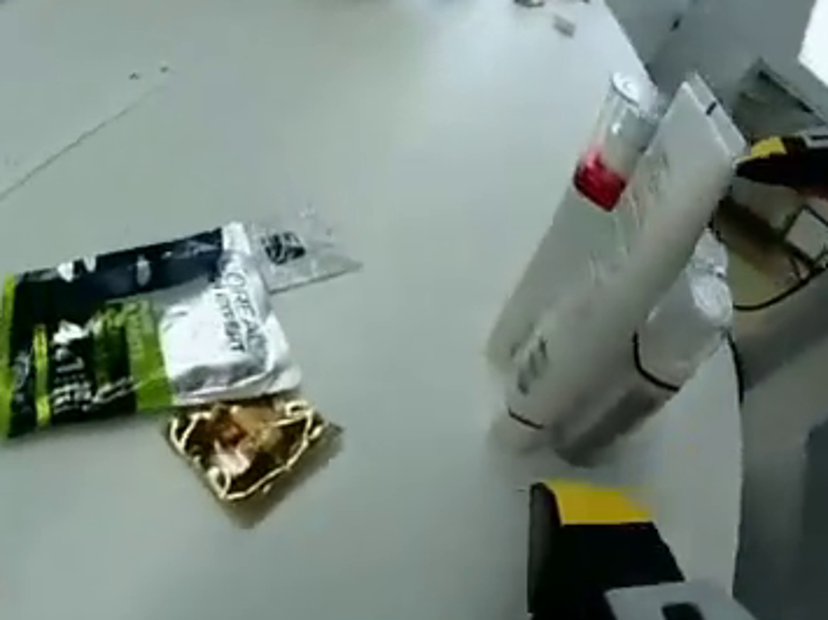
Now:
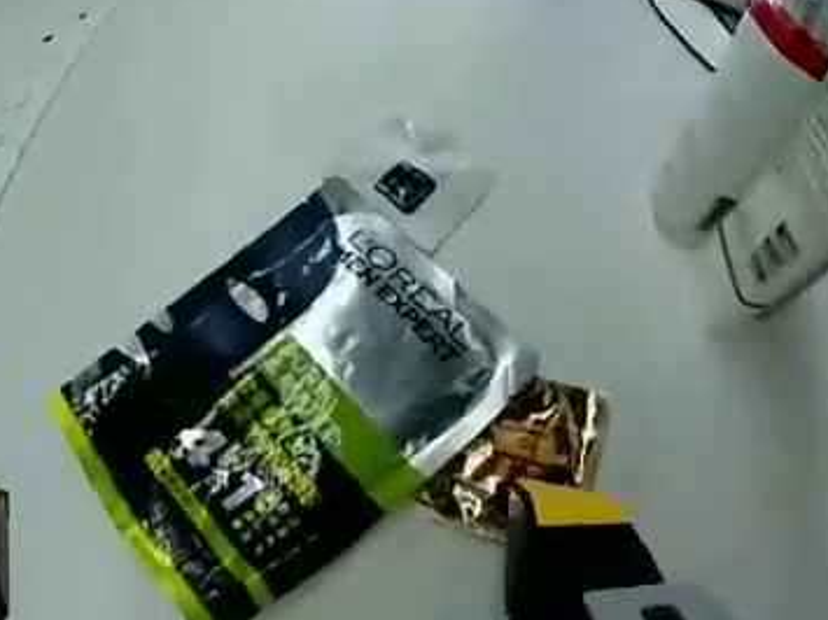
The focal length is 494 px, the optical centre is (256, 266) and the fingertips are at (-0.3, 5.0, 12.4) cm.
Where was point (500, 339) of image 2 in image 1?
[282, 359]
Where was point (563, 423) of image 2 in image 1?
[295, 428]
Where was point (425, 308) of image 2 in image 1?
[242, 317]
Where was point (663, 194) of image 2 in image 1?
[498, 327]
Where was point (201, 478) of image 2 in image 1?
[55, 349]
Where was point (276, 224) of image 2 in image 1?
[188, 237]
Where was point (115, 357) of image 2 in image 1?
[54, 270]
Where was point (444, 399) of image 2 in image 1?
[216, 372]
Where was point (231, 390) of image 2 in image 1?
[100, 310]
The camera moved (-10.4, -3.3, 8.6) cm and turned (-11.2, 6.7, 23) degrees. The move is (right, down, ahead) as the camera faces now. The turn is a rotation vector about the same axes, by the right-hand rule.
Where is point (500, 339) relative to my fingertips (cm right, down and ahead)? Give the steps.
Match in image 1: (282, 359)
Lens distortion: too large to triangulate
Estimated depth ≈ 17.6 cm
Right of the camera ≈ 9.6 cm
Down from the camera ≈ 2.9 cm
Offset = (right, down, depth) − fingertips = (9.6, 2.9, 17.6) − (-0.3, 5.0, 12.4) = (9.9, -2.1, 5.2) cm
Between the fingers? no
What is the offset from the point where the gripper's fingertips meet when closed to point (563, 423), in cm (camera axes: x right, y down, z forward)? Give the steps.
Match in image 1: (295, 428)
Lens distortion: too large to triangulate
Estimated depth ≈ 15.1 cm
Right of the camera ≈ 11.4 cm
Down from the camera ≈ 5.8 cm
Offset = (right, down, depth) − fingertips = (11.4, 5.8, 15.1) − (-0.3, 5.0, 12.4) = (11.7, 0.8, 2.7) cm
Between the fingers? no
